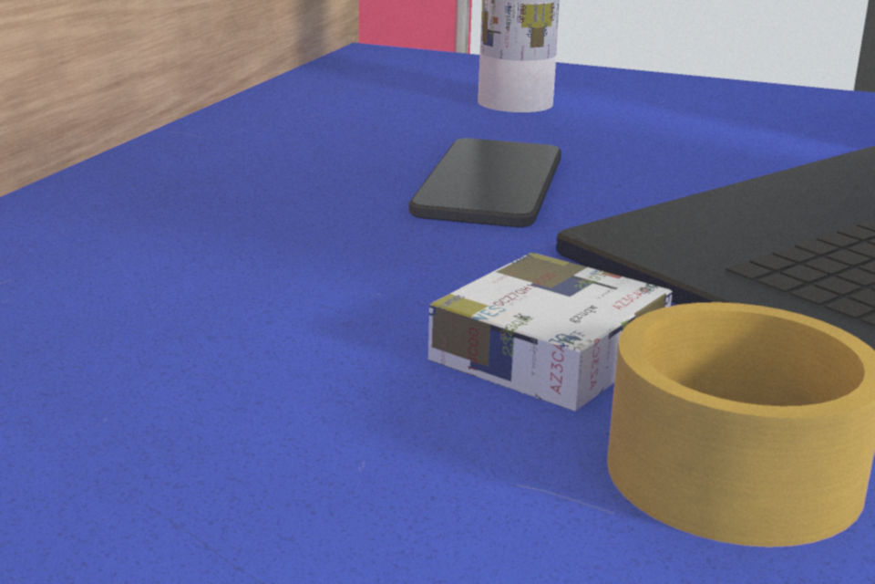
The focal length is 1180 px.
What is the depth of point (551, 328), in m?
0.48
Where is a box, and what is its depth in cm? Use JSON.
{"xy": [540, 328], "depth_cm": 47.8}
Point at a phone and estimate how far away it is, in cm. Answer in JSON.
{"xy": [488, 183], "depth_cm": 71.8}
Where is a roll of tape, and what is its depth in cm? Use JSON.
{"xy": [741, 446], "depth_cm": 37.5}
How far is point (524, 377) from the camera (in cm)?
48.0
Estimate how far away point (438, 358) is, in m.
0.51
